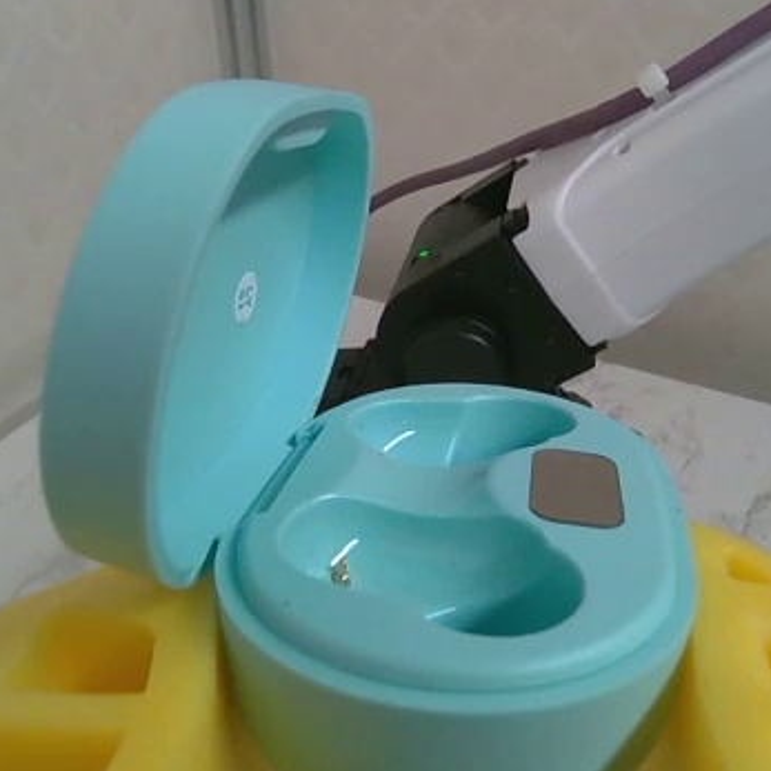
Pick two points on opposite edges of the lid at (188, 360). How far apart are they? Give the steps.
Actual span ~ 4.2 cm
Edge pixels: (131, 570), (264, 83)
Span in the image = sqrt((264 - 131)**2 + (570 - 83)**2) = 505 px
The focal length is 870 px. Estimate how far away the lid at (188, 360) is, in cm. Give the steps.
Depth = focal length * actual span / span in the image = 870 * 4.2 / 505 = 7.2 cm
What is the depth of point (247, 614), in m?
0.07
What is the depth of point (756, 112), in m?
0.24
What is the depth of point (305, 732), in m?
0.07
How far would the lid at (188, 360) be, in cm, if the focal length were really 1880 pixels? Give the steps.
Depth = focal length * actual span / span in the image = 1880 * 4.2 / 505 = 15.6 cm
